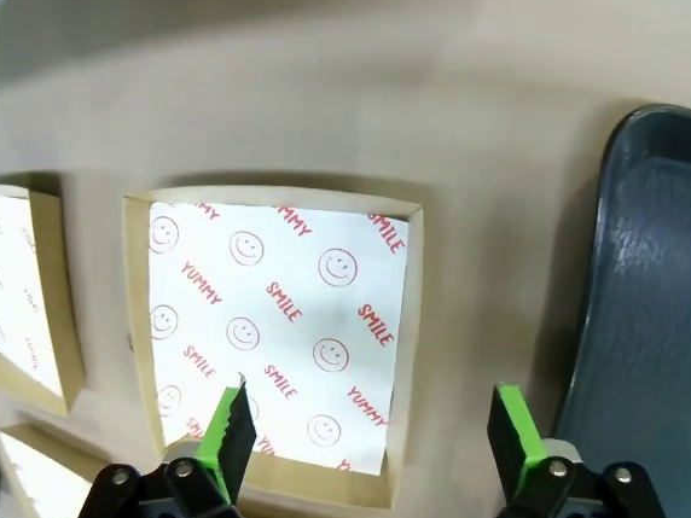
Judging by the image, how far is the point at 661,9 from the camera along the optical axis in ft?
0.447

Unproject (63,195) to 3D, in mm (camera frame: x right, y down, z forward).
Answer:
(-170, -40, 224)

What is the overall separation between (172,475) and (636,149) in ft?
0.641

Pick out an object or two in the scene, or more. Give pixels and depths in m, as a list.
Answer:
- box [414, 302]: 0.190 m

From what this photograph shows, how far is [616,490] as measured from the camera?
0.078 metres

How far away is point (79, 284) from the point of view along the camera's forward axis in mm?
234

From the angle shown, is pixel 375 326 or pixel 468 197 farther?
pixel 375 326

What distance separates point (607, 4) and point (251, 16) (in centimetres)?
16.0

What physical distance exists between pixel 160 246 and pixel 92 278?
0.059m

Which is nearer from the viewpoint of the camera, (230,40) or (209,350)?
(230,40)

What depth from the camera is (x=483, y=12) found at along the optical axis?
15.8 centimetres

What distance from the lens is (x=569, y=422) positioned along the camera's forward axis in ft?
0.593

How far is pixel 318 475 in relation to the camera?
0.714ft

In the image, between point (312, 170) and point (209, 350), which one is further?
point (209, 350)

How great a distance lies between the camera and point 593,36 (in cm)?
14.9

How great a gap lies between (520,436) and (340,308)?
10.9cm

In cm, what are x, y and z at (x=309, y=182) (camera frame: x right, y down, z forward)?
(-1.6, -3.3, 18.9)

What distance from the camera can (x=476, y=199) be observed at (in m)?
0.175
